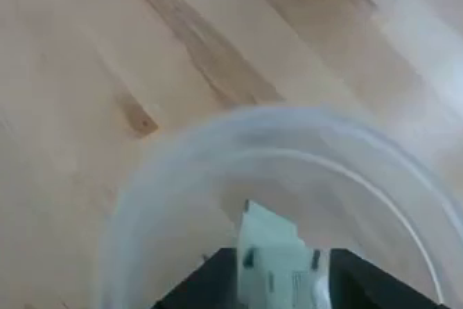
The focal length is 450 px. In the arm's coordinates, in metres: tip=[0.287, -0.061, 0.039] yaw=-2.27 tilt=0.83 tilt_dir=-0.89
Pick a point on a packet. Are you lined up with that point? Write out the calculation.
Packet: pixel (272, 279)
Going straight down, the gripper lands at: (280, 288)
Offset right in the image ≈ -0.003 m
Offset up in the image ≈ 0.003 m
Image right, in the arm's axes = (cos(yaw), sin(yaw)) = (cos(-2.27), sin(-2.27)) = (-0.644, -0.765)
Image up, in the arm's axes = (-sin(yaw), cos(yaw)) = (0.765, -0.644)
Move = offset right × image right + offset up × image up = -0.003 × (-0.644, -0.765) + 0.003 × (0.765, -0.644) = (0.004, 0.000) m
New position = tip + move = (0.287, -0.061) + (0.004, 0.000) = (0.291, -0.061) m
Length of the move = √(0.004² + 0.000²) = 0.004 m
Lined up (within 0.02 m)? 0.004 < 0.02, so yes
